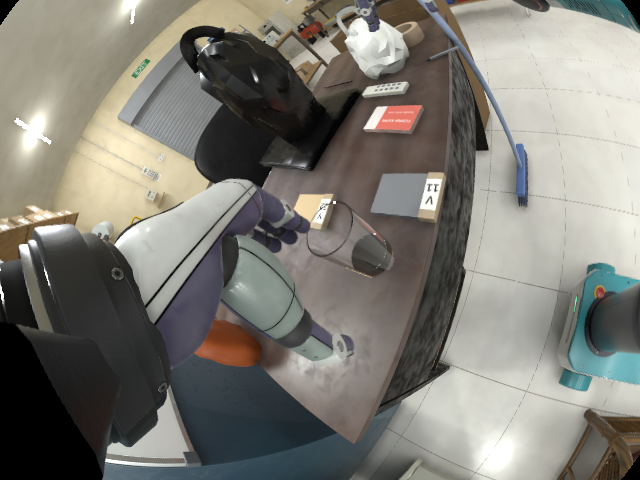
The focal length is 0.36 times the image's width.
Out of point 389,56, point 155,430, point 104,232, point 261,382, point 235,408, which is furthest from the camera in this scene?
point 104,232

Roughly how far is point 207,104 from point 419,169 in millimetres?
5120

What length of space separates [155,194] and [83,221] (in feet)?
5.327

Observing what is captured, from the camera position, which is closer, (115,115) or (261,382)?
(261,382)

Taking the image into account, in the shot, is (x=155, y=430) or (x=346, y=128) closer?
(x=155, y=430)

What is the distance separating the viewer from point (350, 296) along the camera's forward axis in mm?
344

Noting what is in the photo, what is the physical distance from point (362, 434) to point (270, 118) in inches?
25.52

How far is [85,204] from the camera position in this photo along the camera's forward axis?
2.661 metres

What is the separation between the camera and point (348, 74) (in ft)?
2.094

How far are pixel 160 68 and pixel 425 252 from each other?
534.8cm

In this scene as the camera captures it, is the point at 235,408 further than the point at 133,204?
No

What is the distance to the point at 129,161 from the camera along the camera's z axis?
10.308ft

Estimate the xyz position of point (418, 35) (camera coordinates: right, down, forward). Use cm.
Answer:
(28.2, -58.6, 43.8)

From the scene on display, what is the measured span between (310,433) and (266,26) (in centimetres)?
678.8

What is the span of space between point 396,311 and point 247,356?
29.6cm

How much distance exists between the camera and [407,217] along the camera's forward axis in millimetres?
317

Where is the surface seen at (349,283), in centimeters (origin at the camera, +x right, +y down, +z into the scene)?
(4.6, 6.8, 35.4)

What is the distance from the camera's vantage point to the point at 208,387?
0.492 m

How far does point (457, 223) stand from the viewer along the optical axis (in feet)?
1.542

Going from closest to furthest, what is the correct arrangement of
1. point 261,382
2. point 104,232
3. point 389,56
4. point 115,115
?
point 389,56, point 261,382, point 104,232, point 115,115

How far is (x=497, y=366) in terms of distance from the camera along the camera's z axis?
0.613 metres

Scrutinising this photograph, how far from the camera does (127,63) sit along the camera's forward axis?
7.832 ft

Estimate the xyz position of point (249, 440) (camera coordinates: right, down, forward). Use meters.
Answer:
(-0.155, 0.441, 0.360)
